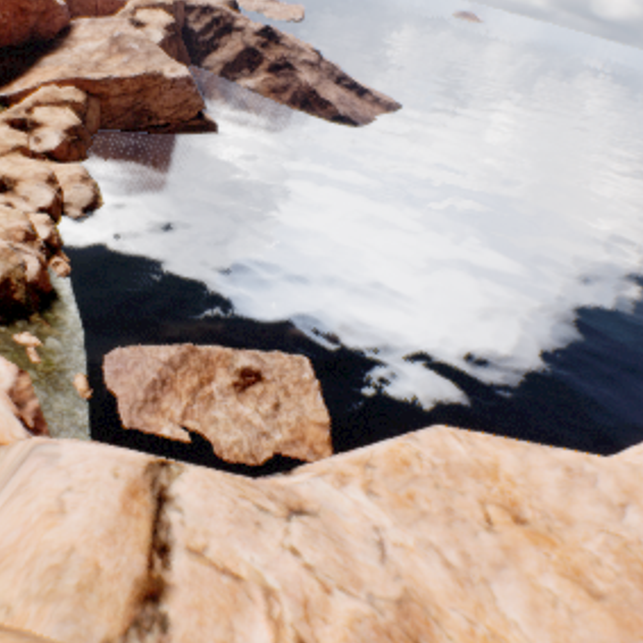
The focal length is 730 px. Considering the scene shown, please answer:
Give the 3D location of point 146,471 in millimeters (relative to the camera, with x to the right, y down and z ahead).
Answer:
(-2398, 1965, 9990)

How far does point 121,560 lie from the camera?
8.44 meters

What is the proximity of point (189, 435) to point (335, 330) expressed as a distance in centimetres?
1787

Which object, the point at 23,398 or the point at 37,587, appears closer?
the point at 37,587

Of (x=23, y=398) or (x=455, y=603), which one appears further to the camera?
(x=23, y=398)

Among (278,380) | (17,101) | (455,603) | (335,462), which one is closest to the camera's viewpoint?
(455,603)

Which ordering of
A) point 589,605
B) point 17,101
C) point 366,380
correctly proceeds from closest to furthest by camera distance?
point 589,605 < point 366,380 < point 17,101

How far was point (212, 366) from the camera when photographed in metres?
44.8

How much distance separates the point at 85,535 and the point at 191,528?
1.38 meters

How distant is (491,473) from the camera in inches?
569

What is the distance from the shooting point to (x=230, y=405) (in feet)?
144

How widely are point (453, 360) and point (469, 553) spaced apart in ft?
153

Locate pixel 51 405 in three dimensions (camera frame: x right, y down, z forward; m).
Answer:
(-14.51, 4.47, 38.25)

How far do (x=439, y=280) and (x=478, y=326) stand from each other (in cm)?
694

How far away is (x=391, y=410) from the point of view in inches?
1984

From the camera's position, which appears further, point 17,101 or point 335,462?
point 17,101

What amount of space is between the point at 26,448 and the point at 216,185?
6550cm

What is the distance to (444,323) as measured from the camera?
63.2 metres

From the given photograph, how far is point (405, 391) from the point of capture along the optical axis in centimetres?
5277

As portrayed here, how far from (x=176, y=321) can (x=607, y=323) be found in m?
42.7

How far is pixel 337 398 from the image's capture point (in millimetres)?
49374

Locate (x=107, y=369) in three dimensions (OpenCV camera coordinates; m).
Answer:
(-12.89, 2.82, 43.14)

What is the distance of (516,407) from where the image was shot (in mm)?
55914
